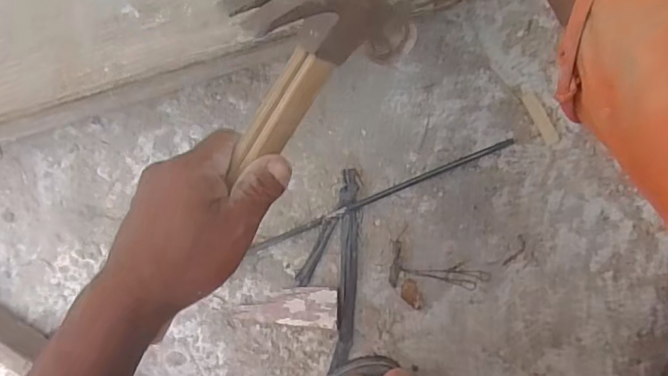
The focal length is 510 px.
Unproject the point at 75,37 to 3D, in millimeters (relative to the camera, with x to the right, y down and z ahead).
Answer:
(-180, -104, 352)

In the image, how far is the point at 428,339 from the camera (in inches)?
18.51

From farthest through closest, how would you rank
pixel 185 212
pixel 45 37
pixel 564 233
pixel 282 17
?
1. pixel 564 233
2. pixel 45 37
3. pixel 185 212
4. pixel 282 17

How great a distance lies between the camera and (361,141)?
449mm

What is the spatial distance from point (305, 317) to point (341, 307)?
1.40 inches

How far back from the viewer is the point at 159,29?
0.348 metres

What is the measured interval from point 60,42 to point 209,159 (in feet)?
0.545

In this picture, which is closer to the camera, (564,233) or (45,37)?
(45,37)

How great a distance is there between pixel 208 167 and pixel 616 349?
39.4 cm

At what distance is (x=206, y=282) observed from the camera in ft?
0.911

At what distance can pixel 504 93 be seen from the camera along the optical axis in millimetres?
429

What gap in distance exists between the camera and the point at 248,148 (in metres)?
0.292

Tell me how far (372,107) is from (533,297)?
0.223 metres

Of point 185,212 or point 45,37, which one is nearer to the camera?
point 185,212

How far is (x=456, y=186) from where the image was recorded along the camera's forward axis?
17.51 inches

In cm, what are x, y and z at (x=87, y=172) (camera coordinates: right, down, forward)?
(-23.4, -1.5, 48.0)

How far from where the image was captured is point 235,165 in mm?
295

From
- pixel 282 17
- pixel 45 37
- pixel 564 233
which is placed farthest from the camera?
pixel 564 233

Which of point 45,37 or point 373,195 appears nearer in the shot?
point 45,37

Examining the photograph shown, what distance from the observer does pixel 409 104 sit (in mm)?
439

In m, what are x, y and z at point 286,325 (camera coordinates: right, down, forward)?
(-0.045, 0.130, 0.479)

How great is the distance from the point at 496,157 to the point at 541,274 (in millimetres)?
112

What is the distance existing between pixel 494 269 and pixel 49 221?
422mm
